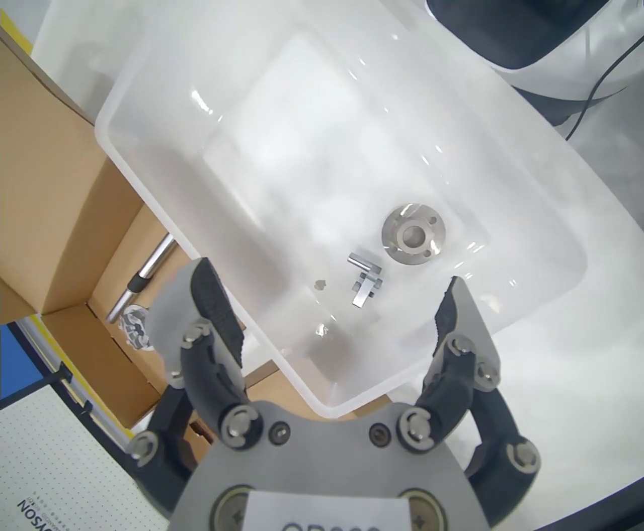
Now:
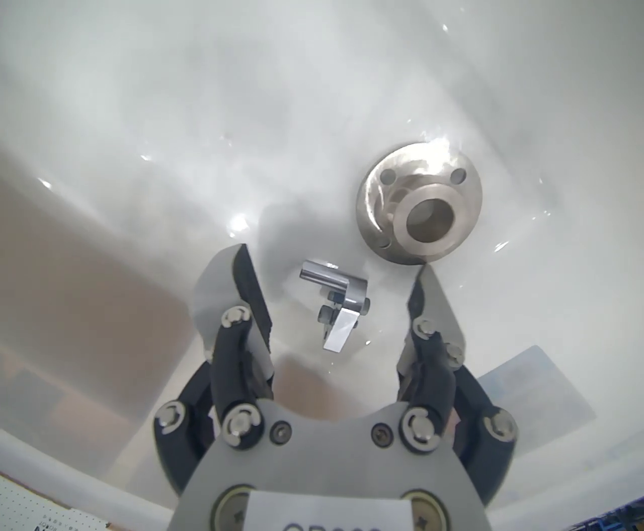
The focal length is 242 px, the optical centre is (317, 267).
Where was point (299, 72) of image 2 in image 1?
[361, 173]
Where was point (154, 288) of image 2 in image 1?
[266, 260]
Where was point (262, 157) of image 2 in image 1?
[338, 205]
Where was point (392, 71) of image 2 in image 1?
[402, 177]
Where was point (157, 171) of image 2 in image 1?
[288, 204]
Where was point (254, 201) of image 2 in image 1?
[329, 224]
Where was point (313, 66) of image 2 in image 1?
[368, 171]
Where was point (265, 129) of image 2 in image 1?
[342, 193]
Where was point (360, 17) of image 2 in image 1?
[390, 155]
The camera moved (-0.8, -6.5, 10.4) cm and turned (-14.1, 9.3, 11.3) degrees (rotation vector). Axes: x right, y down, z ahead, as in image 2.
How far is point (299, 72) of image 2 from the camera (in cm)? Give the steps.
In image 1: (361, 173)
Lens distortion: too large to triangulate
Estimated depth ≈ 9.1 cm
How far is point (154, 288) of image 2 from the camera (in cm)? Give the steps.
In image 1: (266, 260)
Lens distortion: small
Without the rotation = (266, 260) rotated by (14.1, -9.3, -11.3) degrees = (214, 212)
Disparity in y = 212 - 288 = -76 px
Pixels from centre = 212 - 267 = -55 px
Depth = (focal length × move down - pixels from centre × move ahead) / disparity = (242 × (-6.5) - (-55) × 10.4) / (-76) = (-1573 - (-572)) / (-76) = -1001 / (-76) = 13.2 cm
